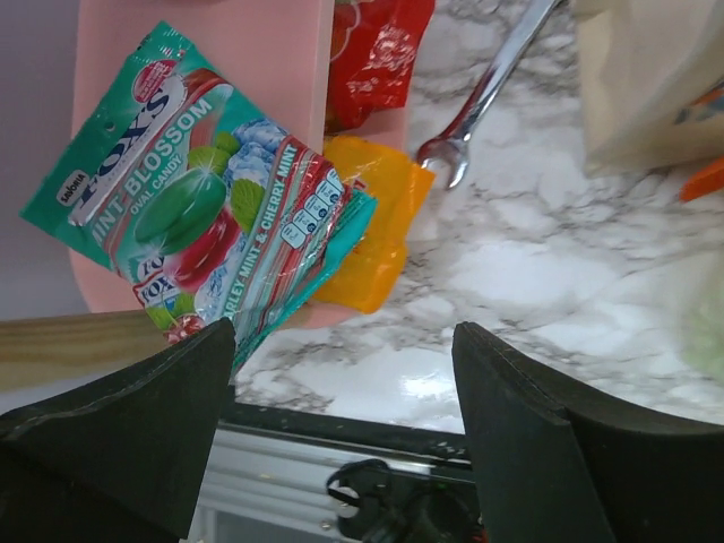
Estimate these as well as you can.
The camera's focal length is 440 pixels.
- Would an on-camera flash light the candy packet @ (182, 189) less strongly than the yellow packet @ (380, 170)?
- No
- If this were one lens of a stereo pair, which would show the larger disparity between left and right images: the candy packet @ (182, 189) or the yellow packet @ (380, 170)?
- The candy packet
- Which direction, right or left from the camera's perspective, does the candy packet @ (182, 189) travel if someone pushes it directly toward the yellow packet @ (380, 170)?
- Right
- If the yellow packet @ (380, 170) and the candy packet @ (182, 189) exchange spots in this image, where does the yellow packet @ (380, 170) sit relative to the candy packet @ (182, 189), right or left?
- Left
